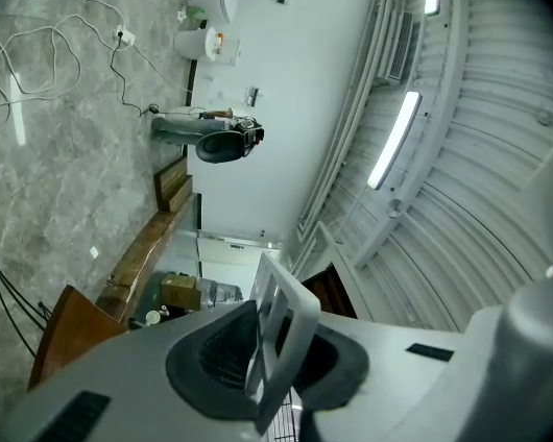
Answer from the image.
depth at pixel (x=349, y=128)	2.26 metres
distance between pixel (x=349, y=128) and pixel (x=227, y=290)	3.20 metres
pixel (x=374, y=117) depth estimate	2.12 metres
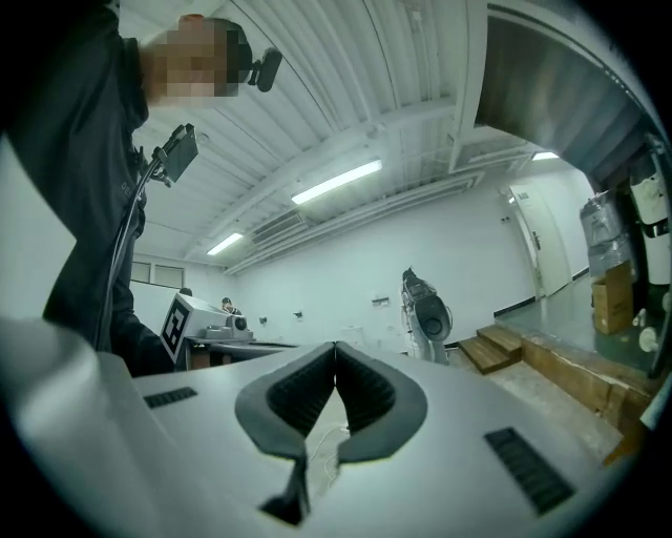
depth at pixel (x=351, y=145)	1.49 metres
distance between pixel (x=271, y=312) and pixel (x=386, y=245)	3.05 metres
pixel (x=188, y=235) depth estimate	2.59 metres
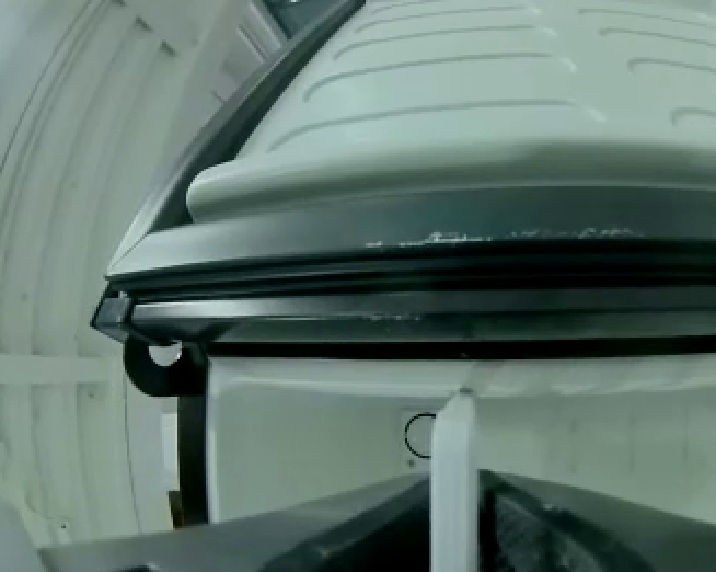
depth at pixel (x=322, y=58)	0.23 metres
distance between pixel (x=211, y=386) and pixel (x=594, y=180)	0.18 metres
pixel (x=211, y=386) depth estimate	0.16 metres
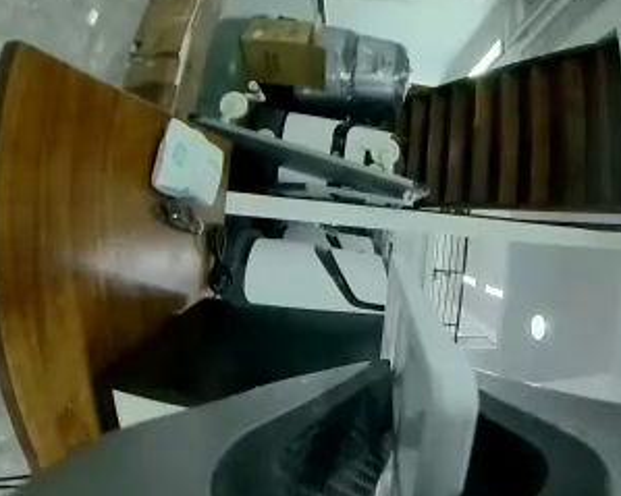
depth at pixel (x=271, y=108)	2.01 metres
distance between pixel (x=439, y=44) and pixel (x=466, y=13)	0.81 metres
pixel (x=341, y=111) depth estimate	2.28 metres
